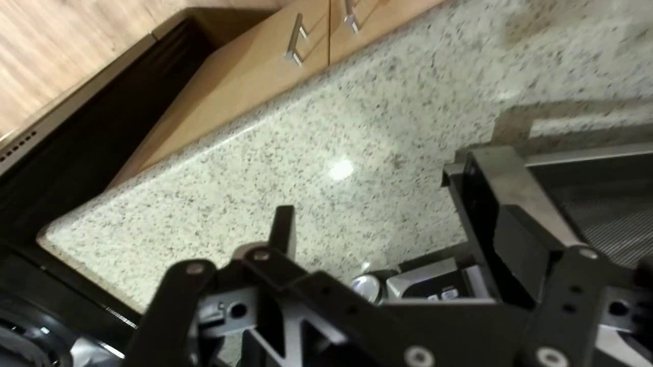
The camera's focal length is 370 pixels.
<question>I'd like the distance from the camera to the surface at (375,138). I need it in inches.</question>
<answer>Looking through the camera, the surface at (375,138) is about 14.7in away.</answer>
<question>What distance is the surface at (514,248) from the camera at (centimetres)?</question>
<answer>In this image, the depth of the surface at (514,248) is roughly 14.7cm.</answer>
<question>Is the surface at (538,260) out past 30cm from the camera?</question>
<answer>No.</answer>
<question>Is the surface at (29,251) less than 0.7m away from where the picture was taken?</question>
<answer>Yes.</answer>
